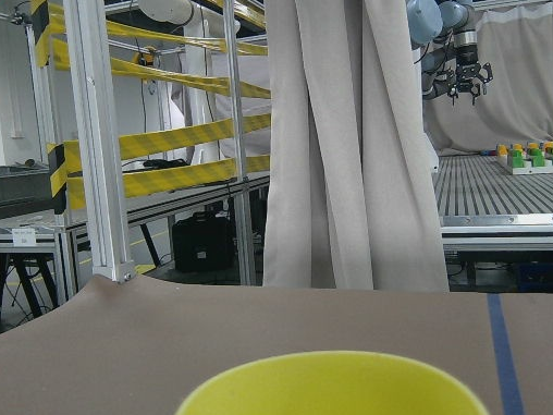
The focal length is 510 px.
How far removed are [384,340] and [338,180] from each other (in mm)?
614

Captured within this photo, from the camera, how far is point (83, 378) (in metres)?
0.35

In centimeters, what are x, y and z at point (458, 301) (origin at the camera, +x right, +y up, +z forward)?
(15.6, -8.0, 43.2)

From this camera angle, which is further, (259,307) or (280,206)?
(280,206)

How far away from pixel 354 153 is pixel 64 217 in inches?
32.53

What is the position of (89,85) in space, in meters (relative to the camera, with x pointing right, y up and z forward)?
(-0.195, 0.128, 0.530)

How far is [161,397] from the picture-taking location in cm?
31.4

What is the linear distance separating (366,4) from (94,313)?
0.73 meters

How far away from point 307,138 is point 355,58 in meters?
0.18

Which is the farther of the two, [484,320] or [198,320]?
[198,320]

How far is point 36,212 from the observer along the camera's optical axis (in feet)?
5.62

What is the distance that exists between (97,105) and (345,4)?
0.59 metres

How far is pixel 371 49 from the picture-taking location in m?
0.95

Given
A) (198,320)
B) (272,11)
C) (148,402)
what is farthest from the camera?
(272,11)

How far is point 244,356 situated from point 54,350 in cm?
15.7

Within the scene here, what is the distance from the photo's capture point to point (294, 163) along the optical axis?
100.9 centimetres

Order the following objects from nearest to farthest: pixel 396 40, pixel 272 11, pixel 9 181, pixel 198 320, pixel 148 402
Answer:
pixel 148 402 → pixel 198 320 → pixel 396 40 → pixel 272 11 → pixel 9 181

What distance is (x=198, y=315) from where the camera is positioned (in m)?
0.46

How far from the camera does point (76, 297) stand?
0.54 metres

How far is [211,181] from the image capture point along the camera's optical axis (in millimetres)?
2139

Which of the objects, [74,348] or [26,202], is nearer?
[74,348]

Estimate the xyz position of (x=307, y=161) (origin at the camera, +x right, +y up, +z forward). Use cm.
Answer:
(6.2, 9.2, 101.1)

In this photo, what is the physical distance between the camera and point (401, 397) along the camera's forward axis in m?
0.14
